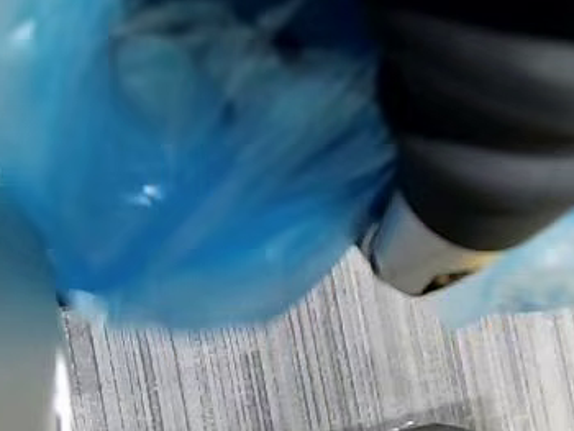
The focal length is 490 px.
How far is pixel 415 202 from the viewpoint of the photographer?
0.252 ft

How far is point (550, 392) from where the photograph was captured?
0.772 metres

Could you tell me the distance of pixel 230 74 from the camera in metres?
0.082

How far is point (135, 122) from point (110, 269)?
0.034m

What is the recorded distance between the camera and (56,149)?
0.316 feet

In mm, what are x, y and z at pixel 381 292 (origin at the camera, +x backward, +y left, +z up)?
(-684, -134, -109)

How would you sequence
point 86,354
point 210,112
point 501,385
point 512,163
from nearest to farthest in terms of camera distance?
1. point 512,163
2. point 210,112
3. point 86,354
4. point 501,385

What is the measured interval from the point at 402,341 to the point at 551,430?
329 mm

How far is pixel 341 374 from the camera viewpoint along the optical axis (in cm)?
64.6

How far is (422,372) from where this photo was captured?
68.9 centimetres

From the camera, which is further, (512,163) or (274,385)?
(274,385)

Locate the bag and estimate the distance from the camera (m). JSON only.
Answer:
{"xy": [189, 143], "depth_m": 0.088}

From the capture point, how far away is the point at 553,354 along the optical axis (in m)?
0.786

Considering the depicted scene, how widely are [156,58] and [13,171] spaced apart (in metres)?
0.043

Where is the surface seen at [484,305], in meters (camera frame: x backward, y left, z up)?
(-0.115, -0.048, -0.022)

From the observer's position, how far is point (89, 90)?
89 mm

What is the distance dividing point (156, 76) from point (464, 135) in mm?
50

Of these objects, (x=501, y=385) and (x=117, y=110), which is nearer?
(x=117, y=110)
